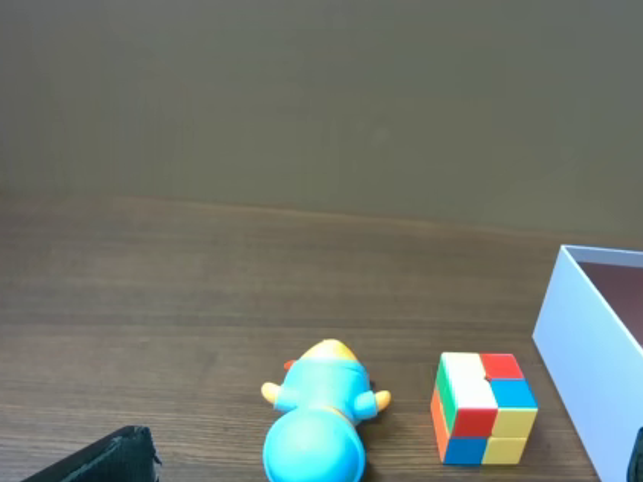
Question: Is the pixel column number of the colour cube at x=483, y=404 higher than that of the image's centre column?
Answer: yes

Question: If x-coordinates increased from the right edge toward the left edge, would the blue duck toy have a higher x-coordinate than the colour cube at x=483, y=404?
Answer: yes

